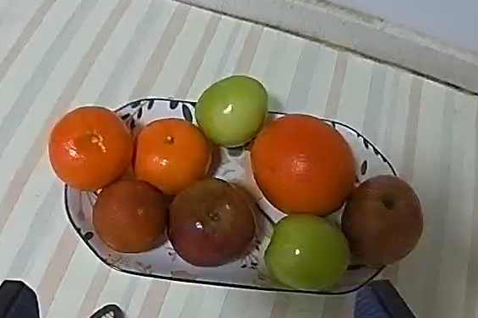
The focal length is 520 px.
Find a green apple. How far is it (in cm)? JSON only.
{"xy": [309, 250], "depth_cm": 34.8}
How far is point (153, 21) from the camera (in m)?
0.54
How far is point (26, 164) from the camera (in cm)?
44.2
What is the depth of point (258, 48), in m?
0.52
